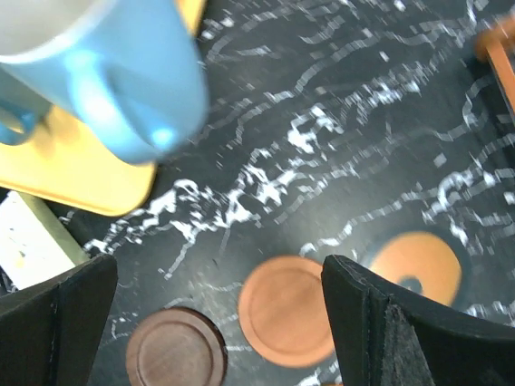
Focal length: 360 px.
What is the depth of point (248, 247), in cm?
31.1
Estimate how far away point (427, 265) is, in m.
0.283
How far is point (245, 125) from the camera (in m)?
0.323
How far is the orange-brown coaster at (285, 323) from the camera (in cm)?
29.1
